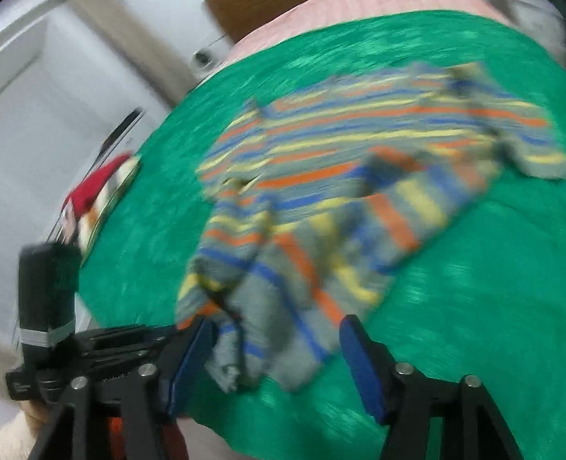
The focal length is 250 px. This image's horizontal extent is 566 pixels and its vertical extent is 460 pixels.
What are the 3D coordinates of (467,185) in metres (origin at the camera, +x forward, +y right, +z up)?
(0.143, 0.135, 0.037)

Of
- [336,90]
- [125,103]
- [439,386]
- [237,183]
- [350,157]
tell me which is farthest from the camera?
[125,103]

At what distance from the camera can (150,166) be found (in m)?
0.612

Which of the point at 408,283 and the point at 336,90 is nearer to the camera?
the point at 408,283

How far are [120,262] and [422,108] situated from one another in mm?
527

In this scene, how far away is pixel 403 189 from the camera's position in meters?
0.166

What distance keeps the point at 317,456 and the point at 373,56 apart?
1.921 ft

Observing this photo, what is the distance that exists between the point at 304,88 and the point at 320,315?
1.352ft

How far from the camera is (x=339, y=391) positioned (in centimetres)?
13.0

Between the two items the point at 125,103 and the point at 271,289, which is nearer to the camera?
the point at 271,289

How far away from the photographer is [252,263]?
169 millimetres

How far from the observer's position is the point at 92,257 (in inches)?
20.32

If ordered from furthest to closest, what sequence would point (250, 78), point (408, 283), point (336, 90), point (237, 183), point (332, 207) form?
point (250, 78) > point (336, 90) > point (237, 183) > point (332, 207) > point (408, 283)

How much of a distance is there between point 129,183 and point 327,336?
29.26 inches

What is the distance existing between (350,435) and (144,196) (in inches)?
22.21

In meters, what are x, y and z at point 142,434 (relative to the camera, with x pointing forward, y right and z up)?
(0.038, -0.035, -0.050)

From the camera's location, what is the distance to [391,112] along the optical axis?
25.5 cm

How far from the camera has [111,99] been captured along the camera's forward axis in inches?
69.81

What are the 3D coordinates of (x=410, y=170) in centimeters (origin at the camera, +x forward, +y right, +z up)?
(17.3, 10.0, 4.8)

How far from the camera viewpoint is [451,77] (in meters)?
0.233

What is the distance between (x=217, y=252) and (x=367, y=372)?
13.0cm

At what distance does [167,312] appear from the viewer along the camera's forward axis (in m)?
0.248
